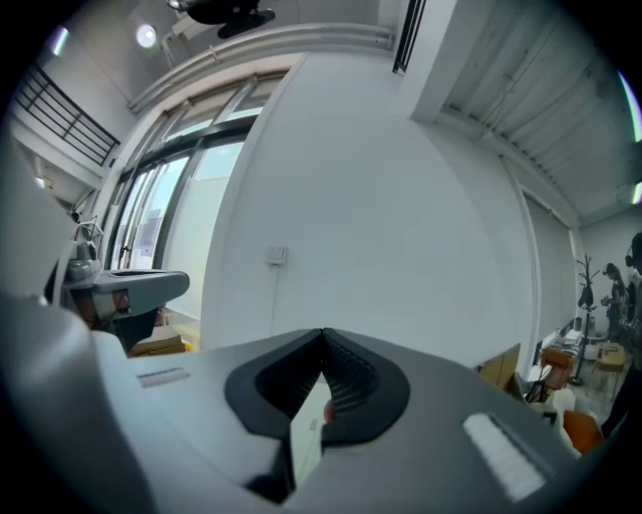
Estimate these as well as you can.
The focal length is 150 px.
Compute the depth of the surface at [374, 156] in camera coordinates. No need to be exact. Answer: In this image, the depth of the surface at [374, 156] is roughly 757 mm.
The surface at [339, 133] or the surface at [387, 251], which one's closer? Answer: The surface at [387, 251] and the surface at [339, 133] differ in depth, and the closer of them is the surface at [387, 251].
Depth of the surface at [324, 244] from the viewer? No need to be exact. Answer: The distance from the camera to the surface at [324, 244] is 668 mm.
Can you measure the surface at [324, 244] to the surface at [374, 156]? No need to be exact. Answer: A string stretched from the surface at [324, 244] to the surface at [374, 156] would measure 600 mm.
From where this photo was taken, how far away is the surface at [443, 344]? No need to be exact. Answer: The surface at [443, 344] appears at a camera distance of 548 mm.
